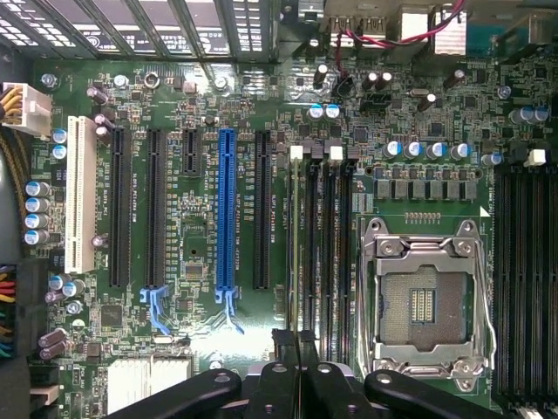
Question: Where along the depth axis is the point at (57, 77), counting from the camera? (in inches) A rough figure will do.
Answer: It's about 8 in away.

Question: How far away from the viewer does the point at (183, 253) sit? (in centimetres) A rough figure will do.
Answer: About 20 cm from the camera.

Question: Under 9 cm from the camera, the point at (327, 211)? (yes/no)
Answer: No

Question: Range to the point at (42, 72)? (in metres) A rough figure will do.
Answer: 0.20 m from the camera.

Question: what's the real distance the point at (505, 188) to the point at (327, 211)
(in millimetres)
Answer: Approximately 110 mm.

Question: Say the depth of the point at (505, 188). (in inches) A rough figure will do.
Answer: I'd say 8 in.

